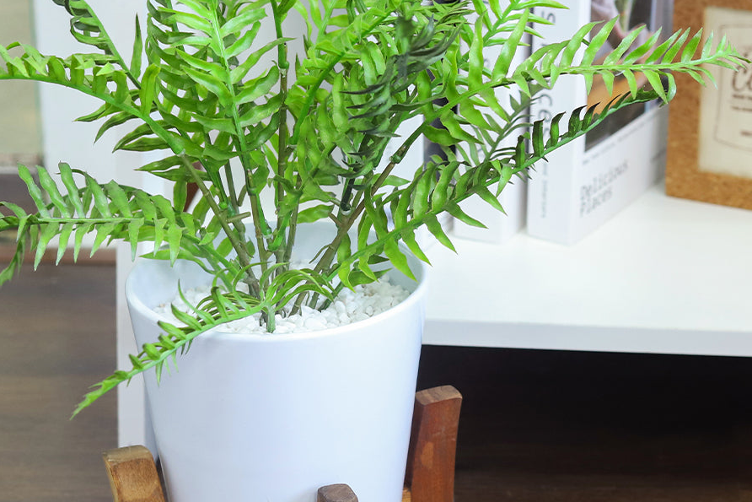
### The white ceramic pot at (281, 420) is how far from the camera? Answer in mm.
About 894 millimetres.

